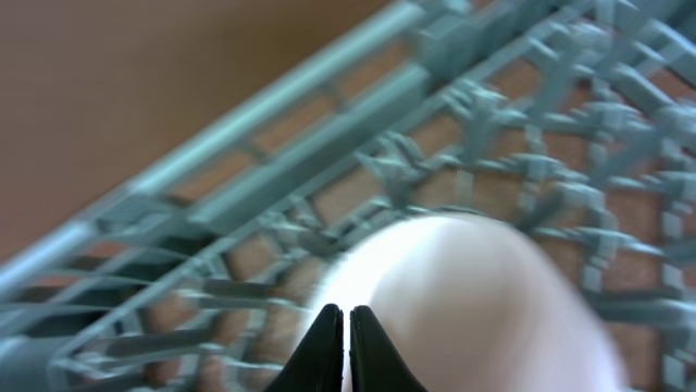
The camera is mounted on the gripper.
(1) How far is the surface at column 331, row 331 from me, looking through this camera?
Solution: 7.6 centimetres
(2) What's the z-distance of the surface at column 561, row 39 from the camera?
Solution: 23.4 centimetres
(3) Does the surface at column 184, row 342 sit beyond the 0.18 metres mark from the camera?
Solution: yes
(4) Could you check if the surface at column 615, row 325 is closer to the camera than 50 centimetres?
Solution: yes
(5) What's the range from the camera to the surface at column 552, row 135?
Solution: 23.1 centimetres
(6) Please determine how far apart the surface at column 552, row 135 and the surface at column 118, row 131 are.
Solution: 29.5 centimetres
